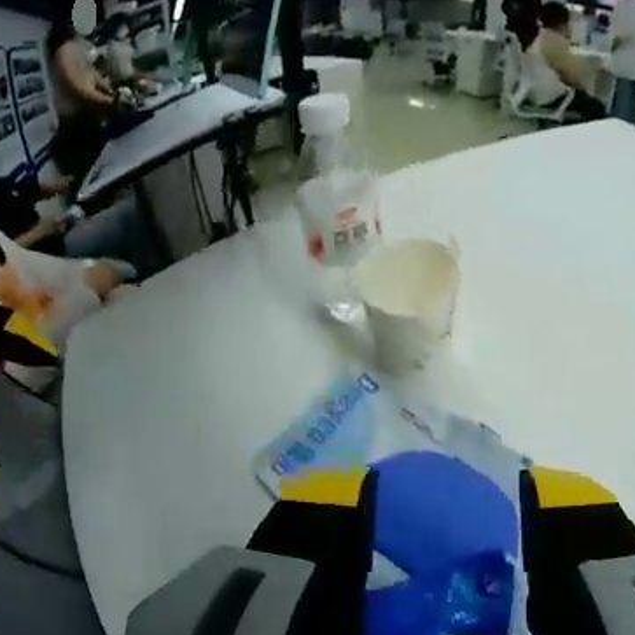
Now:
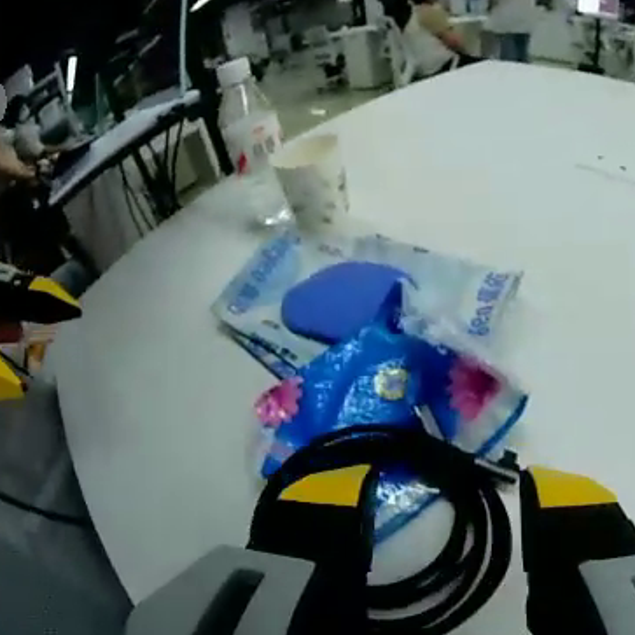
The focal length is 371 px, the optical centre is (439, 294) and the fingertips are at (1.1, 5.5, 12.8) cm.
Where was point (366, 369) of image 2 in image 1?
[441, 628]
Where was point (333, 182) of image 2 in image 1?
[437, 332]
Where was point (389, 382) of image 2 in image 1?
out of view
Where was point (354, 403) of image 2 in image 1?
out of view
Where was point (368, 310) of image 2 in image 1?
[456, 547]
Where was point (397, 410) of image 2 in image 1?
out of view
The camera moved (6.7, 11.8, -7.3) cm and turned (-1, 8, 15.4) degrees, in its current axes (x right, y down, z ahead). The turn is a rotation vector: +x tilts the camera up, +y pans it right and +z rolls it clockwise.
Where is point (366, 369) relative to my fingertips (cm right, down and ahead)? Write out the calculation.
Same point in image 1: (441, 628)
Lens distortion: too large to triangulate
Depth: about 20.7 cm
Right of the camera: about -4.2 cm
Down from the camera: about 4.4 cm
From the fingertips = (right, down, depth) - fingertips = (-4.2, 4.4, 20.7) - (1.1, 5.5, 12.8) = (-5.3, -1.1, 7.9) cm
Between the fingers? no
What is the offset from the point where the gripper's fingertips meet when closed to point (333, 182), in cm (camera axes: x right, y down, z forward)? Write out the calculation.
Same point in image 1: (437, 332)
Lens distortion: small
With the camera's turn undone = (437, 332) rotated by (1, -8, -15.4) degrees = (395, 332)
Parallax in y = 332 - 182 = 150 px
Pixels from centre = 332 - 294 = 38 px
Depth = (focal length * move down - pixels from centre * move ahead) / parallax = (371 * 11.8 - 38 * (-7.3)) / 150 = (4377.8 - (-277.4)) / 150 = 4655.2 / 150 = 31.0 cm
Right of the camera: about -9.5 cm
Down from the camera: about -10.0 cm
From the fingertips = (right, down, depth) - fingertips = (-9.5, -10.0, 31.0) - (1.1, 5.5, 12.8) = (-10.6, -15.5, 18.2) cm
Between the fingers? no
